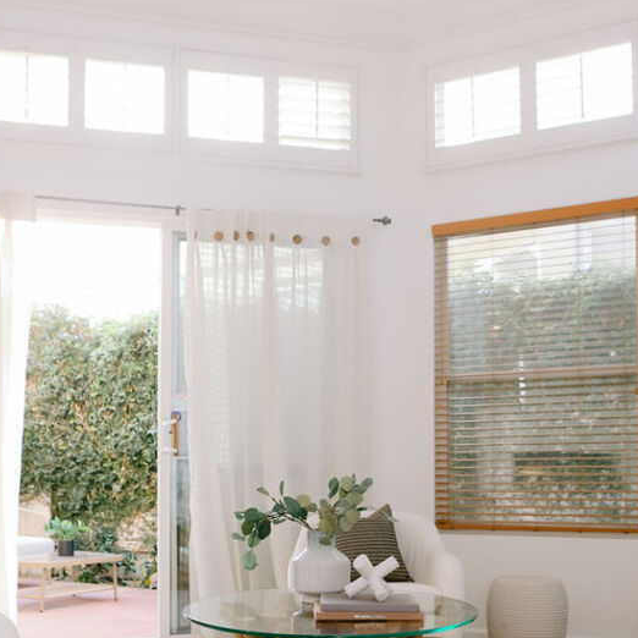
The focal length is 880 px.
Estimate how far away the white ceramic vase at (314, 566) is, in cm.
306.2
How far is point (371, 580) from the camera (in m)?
2.957
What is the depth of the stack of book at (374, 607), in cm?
272.1
